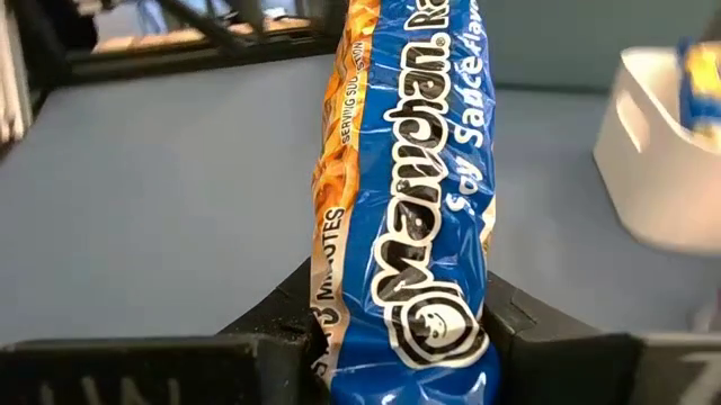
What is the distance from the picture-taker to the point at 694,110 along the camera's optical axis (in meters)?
0.25

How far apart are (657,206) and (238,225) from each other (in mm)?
279

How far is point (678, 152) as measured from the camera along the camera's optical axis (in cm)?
20.3

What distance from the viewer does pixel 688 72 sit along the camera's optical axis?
256 mm

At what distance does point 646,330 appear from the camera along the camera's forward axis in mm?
203

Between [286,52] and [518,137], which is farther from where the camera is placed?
[286,52]

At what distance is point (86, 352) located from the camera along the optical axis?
0.114ft

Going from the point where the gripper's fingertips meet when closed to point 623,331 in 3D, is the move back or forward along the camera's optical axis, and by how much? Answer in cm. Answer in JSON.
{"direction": "forward", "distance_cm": 9.4}

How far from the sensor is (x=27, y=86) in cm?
39.7

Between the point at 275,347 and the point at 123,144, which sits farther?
the point at 123,144

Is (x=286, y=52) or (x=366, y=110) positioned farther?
(x=286, y=52)

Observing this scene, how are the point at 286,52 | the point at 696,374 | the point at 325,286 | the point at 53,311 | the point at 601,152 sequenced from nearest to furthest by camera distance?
the point at 696,374, the point at 325,286, the point at 53,311, the point at 601,152, the point at 286,52

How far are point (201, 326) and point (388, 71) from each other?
0.19 meters

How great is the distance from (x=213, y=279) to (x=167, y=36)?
0.45 m

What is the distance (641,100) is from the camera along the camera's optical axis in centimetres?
24.0

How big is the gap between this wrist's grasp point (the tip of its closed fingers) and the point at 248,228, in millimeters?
182

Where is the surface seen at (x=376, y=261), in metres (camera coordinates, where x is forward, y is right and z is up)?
(0.061, 0.003, -0.010)

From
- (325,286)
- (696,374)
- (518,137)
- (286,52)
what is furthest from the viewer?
(286,52)

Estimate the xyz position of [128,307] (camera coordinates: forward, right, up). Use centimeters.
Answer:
(22.0, -13.9, -6.5)

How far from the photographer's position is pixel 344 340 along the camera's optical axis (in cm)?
5.8

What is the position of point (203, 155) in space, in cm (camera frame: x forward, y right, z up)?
(33.8, -14.3, 4.1)

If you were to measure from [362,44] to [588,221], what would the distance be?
25.3cm

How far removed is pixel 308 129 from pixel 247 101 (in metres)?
0.10

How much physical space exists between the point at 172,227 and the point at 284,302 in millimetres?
234

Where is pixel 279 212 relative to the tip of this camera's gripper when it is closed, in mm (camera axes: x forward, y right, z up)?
(170, -71, 9)

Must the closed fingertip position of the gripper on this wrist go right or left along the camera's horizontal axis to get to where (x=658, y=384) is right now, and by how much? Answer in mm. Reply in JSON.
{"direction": "right", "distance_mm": 19}

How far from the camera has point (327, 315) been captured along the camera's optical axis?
6.1 cm
